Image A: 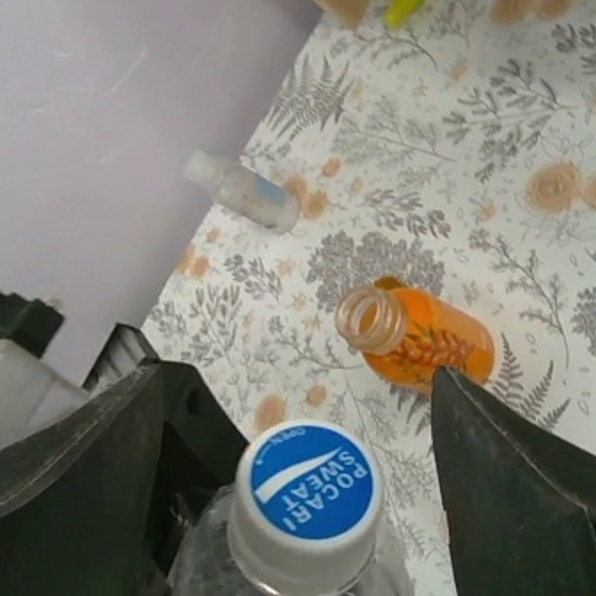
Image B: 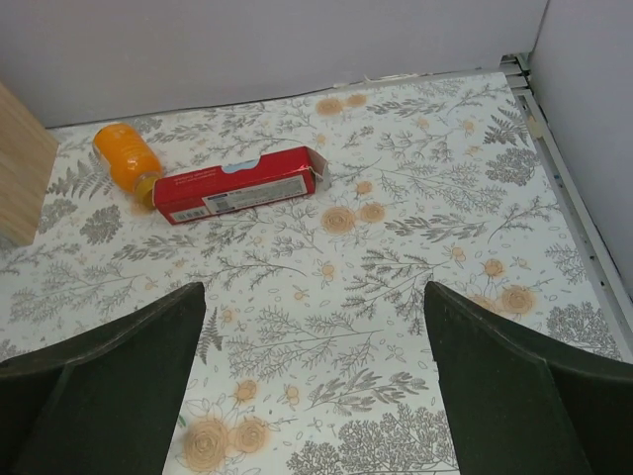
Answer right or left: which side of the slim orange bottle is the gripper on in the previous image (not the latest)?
Left
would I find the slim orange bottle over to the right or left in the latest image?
Left
